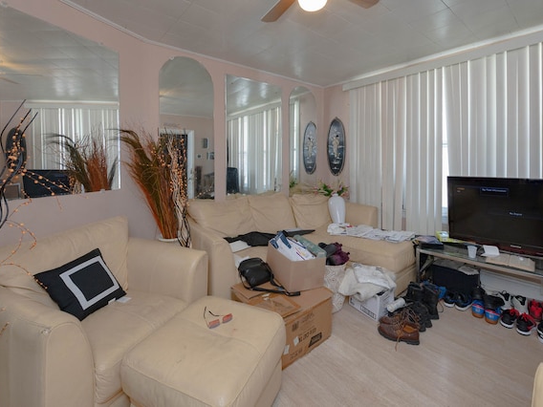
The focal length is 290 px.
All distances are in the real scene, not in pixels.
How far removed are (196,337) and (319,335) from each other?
0.99 metres

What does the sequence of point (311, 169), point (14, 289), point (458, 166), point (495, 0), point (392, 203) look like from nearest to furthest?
point (14, 289), point (495, 0), point (458, 166), point (392, 203), point (311, 169)

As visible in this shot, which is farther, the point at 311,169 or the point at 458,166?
the point at 311,169

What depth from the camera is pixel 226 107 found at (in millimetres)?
3352

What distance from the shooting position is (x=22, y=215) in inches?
74.2

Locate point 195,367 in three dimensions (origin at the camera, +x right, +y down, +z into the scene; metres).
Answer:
(-0.31, 0.66, 1.18)

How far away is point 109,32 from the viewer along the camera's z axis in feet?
7.95

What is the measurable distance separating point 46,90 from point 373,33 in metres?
2.60

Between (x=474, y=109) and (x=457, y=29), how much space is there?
0.80 meters

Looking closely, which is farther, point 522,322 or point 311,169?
point 311,169

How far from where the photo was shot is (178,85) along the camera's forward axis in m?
3.06

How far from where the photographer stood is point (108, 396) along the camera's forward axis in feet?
4.35

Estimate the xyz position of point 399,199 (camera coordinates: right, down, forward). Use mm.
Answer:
(1591, -54, 3547)

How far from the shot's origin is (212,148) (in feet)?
10.7

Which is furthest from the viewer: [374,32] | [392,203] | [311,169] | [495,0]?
[311,169]

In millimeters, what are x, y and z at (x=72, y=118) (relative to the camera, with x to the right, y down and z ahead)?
(-1432, -609, 2137)

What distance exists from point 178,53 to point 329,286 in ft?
8.81

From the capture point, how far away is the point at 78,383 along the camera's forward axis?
1.21m

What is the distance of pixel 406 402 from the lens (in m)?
1.53

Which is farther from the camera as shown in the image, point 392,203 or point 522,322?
point 392,203

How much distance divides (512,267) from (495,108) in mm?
1523

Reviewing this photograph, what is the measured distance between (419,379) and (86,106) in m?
2.96

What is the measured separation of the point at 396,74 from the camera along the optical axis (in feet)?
11.1
